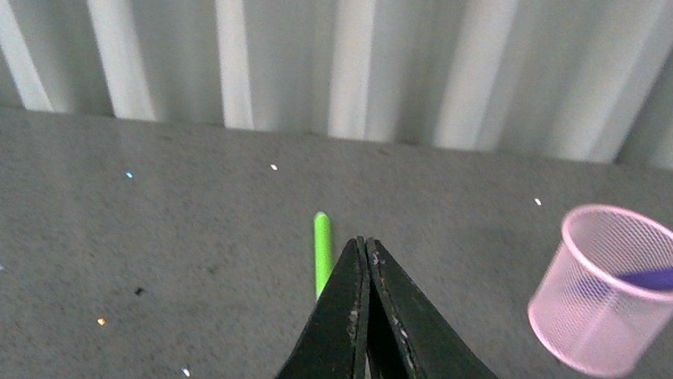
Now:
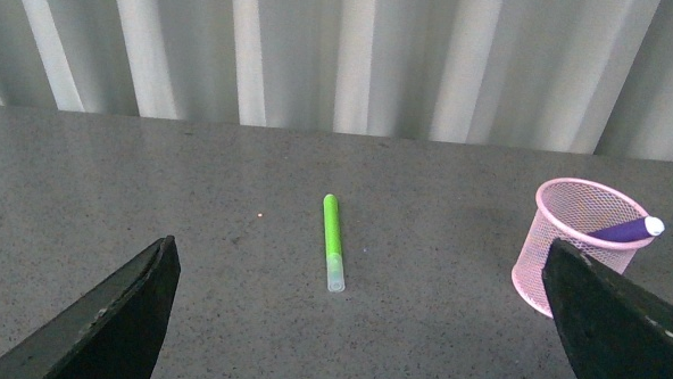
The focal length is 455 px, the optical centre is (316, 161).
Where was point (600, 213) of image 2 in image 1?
[638, 251]
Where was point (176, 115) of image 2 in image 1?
[154, 116]
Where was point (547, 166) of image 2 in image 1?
[563, 178]
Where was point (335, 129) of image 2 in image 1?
[330, 131]
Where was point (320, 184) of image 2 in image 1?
[310, 200]
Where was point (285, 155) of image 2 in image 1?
[274, 164]
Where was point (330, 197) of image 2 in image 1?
[321, 216]
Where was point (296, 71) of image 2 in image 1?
[286, 69]
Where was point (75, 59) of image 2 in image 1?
[40, 54]
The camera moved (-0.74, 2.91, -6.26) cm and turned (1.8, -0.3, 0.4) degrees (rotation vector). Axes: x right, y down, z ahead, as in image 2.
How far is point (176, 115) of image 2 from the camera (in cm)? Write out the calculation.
Same point in image 1: (154, 116)
Lens distortion: small
Corrected for the turn = (154, 116) rotated by (-1.8, 0.3, -0.4) degrees = (157, 132)
Disparity in x = 157 - 176 = -19 px
Pixels from centre = 157 - 316 = -159 px
Depth = (focal length · move right - pixels from centre · move ahead) / disparity = (455 · (-0.74) - (-159) · (-6.26)) / (-19) = (-336.7 - 995.34) / (-19) = -1332.04 / (-19) = 70.1 cm
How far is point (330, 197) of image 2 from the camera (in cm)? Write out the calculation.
Same point in image 1: (321, 216)
Lens distortion: small
Corrected for the turn = (321, 216) rotated by (-1.8, 0.3, -0.4) degrees = (324, 231)
Disparity in y = 231 - 197 = 34 px
Pixels from centre = 231 - 161 = 70 px
Depth = (focal length · move down - pixels from centre · move ahead) / disparity = (455 · 2.91 - 70 · (-6.26)) / 34 = (1324.05 - (-438.2)) / 34 = 1762.25 / 34 = 51.8 cm
